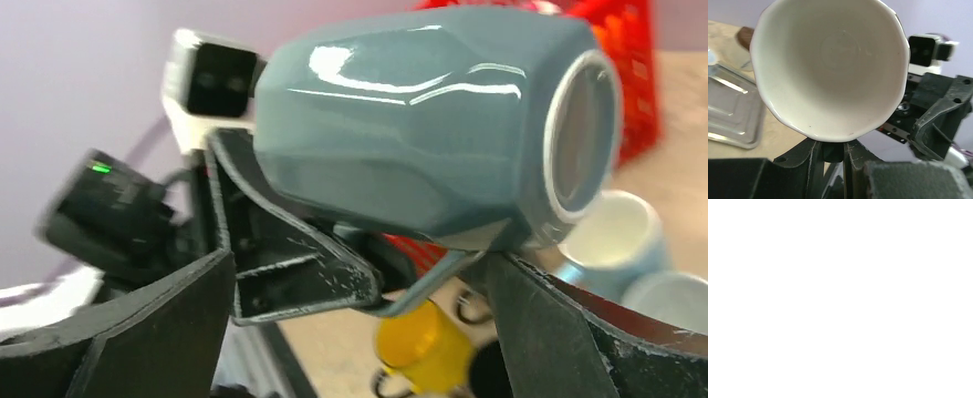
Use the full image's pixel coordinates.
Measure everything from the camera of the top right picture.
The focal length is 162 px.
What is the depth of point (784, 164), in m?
0.062
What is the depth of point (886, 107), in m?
0.096
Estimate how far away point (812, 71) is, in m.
0.113
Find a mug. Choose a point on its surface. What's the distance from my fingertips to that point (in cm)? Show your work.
Where the fingertips would meet: at (834, 127), depth ≈ 14.8 cm
Mug: at (832, 62), depth ≈ 11.4 cm
Ahead = object depth - fingertip depth = 11.4 - 14.8 = -3.4 cm
Right of the fingertips ≈ 0.1 cm
Down from the fingertips ≈ -5.1 cm
Total distance = √(ahead² + right² + down²) = √((-3.4)² + 0.1² + (-5.1)²) = 6.1 cm
